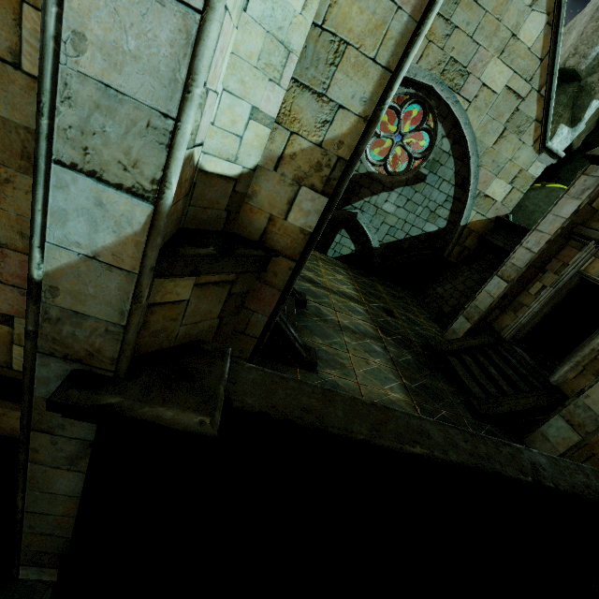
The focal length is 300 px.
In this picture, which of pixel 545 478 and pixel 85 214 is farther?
pixel 545 478

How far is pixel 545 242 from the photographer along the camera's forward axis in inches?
336

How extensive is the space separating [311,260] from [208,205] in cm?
848

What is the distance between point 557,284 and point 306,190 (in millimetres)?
8673

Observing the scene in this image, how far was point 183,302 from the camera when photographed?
10.2 ft

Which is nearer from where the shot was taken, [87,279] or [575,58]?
[87,279]

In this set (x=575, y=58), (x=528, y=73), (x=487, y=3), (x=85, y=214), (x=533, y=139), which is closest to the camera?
(x=85, y=214)

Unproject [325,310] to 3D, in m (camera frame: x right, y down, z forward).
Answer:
(0.72, 0.30, 8.34)

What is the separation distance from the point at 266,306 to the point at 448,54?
11092mm

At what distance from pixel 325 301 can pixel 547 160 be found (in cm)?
1059

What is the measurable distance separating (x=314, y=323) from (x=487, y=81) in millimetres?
10239

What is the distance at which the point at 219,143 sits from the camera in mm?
2658

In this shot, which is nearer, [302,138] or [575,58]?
[302,138]

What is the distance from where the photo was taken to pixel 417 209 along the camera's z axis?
12.2 metres

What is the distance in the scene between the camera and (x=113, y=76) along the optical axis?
1.68m

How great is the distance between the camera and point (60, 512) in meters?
3.85

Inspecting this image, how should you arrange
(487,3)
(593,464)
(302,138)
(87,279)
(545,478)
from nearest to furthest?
(87,279), (302,138), (545,478), (593,464), (487,3)

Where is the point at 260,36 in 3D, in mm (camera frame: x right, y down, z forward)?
(-305, -2060, 2350)

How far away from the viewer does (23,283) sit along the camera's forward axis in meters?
2.80

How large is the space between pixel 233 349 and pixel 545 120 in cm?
1382

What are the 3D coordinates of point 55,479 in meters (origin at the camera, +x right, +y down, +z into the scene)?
(-2.85, 2.11, 3.50)

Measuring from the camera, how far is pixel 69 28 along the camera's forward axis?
157 centimetres

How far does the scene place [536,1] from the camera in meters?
9.12
